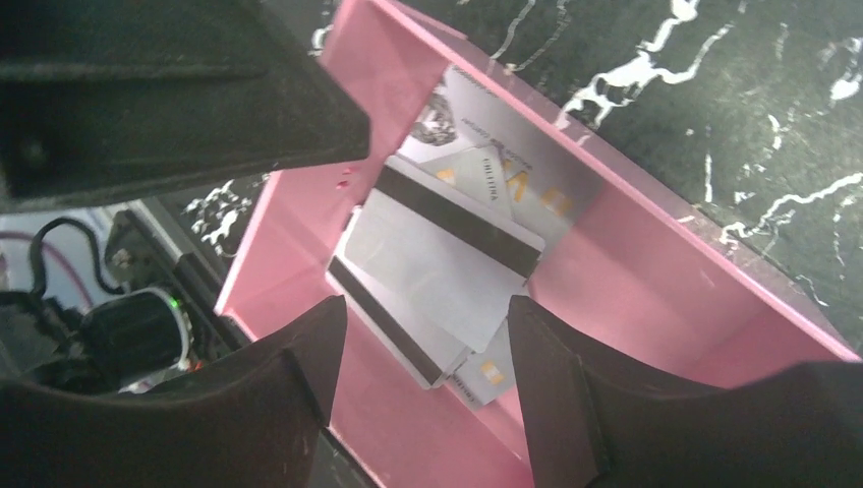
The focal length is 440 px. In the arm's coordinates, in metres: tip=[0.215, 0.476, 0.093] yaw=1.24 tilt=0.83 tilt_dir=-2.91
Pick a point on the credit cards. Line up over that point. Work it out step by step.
Credit cards: at (449, 255)
Going straight down, the gripper lands at: (474, 267)
Error right in the picture ≈ -0.013 m
Error up in the picture ≈ 0.003 m
Picture right, in the arm's axes = (cos(yaw), sin(yaw)) = (cos(1.24), sin(1.24)) = (0.325, 0.946)
Picture up, in the arm's axes = (-sin(yaw), cos(yaw)) = (-0.946, 0.325)
Move = error right * picture right + error up * picture up = -0.013 * (0.325, 0.946) + 0.003 * (-0.946, 0.325) = (-0.007, -0.011) m
Goal = tip + move = (0.215, 0.476) + (-0.007, -0.011) = (0.208, 0.465) m
Distance to move = sqrt((-0.007)^2 + (-0.011)^2) = 0.013 m
Lined up before moving (within 0.02 m)? 0.013 < 0.02, so yes
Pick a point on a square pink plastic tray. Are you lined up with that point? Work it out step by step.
Square pink plastic tray: at (651, 276)
Going straight down, the gripper lands at: (474, 267)
Error right in the picture ≈ 0.070 m
Error up in the picture ≈ 0.002 m
Picture right, in the arm's axes = (cos(yaw), sin(yaw)) = (cos(1.24), sin(1.24)) = (0.325, 0.946)
Picture up, in the arm's axes = (-sin(yaw), cos(yaw)) = (-0.946, 0.325)
Move = error right * picture right + error up * picture up = 0.070 * (0.325, 0.946) + 0.002 * (-0.946, 0.325) = (0.021, 0.067) m
Goal = tip + move = (0.215, 0.476) + (0.021, 0.067) = (0.236, 0.543) m
Distance to move = sqrt(0.021^2 + 0.067^2) = 0.070 m
Lined up (within 0.02 m)? 0.070 >= 0.02, so no
